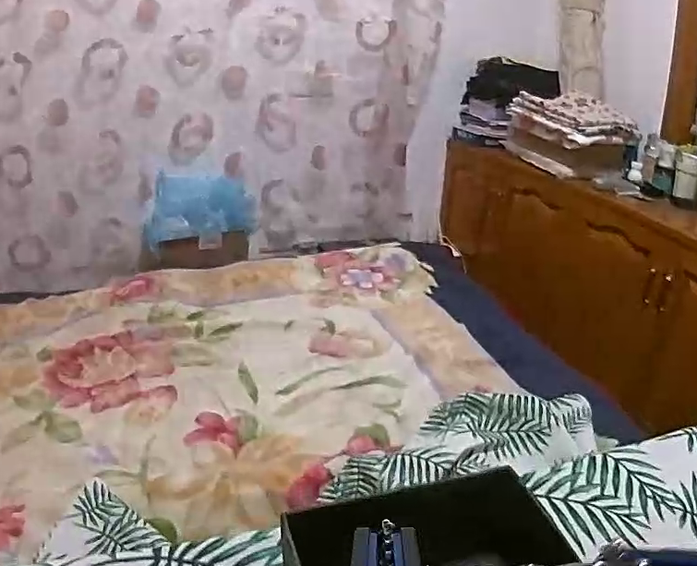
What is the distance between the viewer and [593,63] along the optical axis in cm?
189.8

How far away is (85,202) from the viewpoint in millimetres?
1841

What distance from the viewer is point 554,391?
3.223ft

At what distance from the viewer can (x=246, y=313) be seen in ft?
3.986

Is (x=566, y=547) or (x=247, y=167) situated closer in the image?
(x=566, y=547)

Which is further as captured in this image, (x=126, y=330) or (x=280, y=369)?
(x=126, y=330)

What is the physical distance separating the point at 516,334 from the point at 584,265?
57.9cm

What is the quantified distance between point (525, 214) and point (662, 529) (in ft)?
5.409

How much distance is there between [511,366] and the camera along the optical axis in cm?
106.4

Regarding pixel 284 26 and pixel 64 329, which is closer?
pixel 64 329

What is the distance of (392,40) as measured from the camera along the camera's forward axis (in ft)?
6.547

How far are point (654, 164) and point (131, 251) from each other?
1.828 meters

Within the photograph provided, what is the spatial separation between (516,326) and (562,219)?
2.057 feet

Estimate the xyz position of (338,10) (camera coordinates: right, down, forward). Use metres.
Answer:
(-0.050, -1.000, 1.902)

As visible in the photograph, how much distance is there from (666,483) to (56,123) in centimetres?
195.5

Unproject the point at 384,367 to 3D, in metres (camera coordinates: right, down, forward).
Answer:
(0.066, 0.155, 1.029)

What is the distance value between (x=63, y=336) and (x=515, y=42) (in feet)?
6.556

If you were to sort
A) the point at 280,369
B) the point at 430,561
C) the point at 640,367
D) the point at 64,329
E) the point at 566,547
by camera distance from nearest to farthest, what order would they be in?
the point at 566,547 < the point at 430,561 < the point at 280,369 < the point at 64,329 < the point at 640,367

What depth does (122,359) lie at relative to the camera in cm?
103.0

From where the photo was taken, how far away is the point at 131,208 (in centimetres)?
192.1

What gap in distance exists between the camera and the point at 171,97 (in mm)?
1845

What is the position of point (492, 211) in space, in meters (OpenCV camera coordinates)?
(0.521, -0.273, 2.043)

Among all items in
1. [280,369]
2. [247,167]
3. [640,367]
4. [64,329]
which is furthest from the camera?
[247,167]
